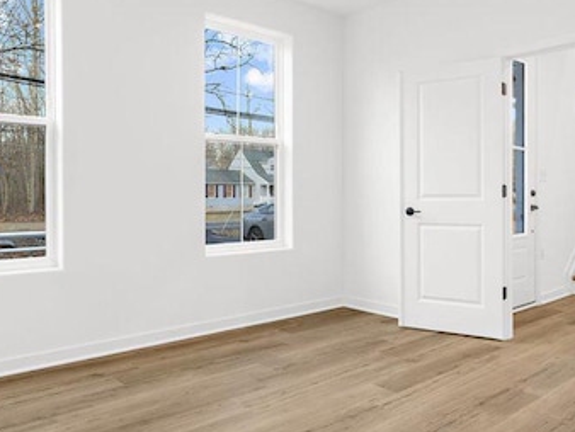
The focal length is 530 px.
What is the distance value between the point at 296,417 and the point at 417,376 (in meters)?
0.92

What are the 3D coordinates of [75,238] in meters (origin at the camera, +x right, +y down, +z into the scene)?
(-1.35, 0.15, 3.42)

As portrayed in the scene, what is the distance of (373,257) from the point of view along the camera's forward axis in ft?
16.1

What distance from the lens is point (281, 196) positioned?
187 inches

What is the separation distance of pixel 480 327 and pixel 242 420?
7.20 feet

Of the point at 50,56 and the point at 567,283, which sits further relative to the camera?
the point at 567,283

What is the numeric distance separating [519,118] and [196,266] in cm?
337

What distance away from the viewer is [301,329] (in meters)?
4.28

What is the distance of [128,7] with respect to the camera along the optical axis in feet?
11.9

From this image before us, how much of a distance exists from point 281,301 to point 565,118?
373cm

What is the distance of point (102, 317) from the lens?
3567mm

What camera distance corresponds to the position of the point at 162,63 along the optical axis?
150 inches

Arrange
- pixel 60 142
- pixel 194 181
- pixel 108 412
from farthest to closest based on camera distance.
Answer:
pixel 194 181
pixel 60 142
pixel 108 412

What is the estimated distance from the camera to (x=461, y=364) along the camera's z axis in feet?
11.0

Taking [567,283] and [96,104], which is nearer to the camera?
[96,104]

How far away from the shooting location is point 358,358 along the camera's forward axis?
3.49m

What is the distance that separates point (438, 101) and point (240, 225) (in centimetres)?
191

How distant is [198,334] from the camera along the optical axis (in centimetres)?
406

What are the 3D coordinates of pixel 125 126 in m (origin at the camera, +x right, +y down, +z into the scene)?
(-1.10, -0.61, 3.64)

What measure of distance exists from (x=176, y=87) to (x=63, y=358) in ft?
6.54

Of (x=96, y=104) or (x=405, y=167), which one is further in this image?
(x=405, y=167)

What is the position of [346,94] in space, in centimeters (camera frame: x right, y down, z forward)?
(57, -118, 510)

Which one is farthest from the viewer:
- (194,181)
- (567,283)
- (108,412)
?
(567,283)
